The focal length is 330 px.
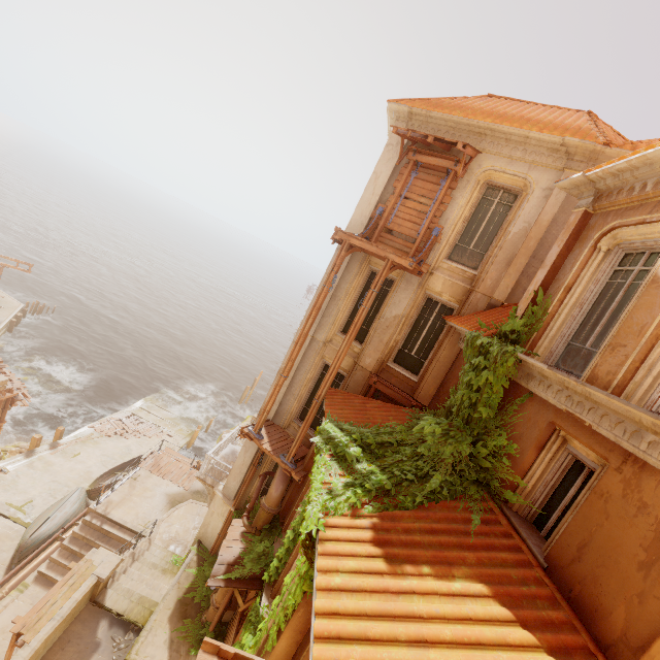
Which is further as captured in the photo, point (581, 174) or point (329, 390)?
point (329, 390)

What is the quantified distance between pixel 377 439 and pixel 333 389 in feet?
12.0

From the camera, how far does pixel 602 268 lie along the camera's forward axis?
641cm

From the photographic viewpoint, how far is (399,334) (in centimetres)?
1108

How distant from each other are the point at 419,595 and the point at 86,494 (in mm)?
22771

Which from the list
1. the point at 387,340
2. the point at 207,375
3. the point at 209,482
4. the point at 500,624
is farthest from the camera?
the point at 207,375

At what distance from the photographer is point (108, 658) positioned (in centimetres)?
966

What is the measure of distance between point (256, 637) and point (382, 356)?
7672mm

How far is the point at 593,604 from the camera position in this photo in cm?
398

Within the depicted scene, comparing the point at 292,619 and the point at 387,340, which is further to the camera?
the point at 387,340

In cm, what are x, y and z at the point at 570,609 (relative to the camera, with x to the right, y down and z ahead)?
(299, 348, 410)

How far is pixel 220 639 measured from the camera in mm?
11000

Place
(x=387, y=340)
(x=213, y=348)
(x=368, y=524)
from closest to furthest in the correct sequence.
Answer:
(x=368, y=524), (x=387, y=340), (x=213, y=348)

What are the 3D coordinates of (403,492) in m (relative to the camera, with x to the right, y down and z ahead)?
(1.35, 2.98, 6.06)

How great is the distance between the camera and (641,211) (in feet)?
19.0

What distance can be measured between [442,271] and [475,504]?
6981 mm

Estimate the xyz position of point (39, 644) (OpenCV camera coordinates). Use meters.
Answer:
(-7.47, 8.08, 8.49)

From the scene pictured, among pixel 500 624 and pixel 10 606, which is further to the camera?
pixel 10 606

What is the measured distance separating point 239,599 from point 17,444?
23291mm

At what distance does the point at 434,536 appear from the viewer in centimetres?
517

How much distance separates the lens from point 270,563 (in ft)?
30.8

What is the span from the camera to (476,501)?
19.6ft

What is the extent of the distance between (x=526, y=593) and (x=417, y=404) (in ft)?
20.1
